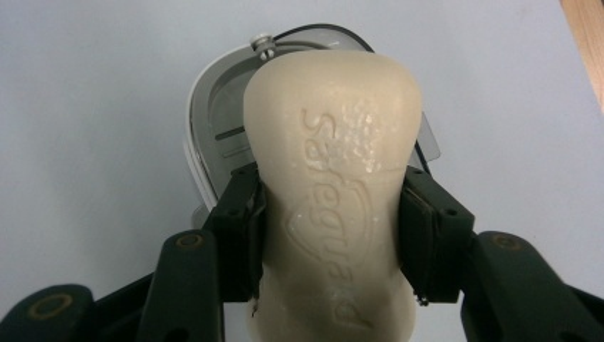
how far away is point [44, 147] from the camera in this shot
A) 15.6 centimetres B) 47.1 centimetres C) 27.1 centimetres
A
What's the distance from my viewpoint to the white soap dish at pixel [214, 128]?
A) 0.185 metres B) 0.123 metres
B
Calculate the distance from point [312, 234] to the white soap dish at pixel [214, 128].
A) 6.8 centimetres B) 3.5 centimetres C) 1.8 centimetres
A
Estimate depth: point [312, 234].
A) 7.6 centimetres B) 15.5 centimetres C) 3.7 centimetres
A
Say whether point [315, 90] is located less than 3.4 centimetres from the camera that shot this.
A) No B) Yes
A
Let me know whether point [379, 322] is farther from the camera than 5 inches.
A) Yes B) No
B
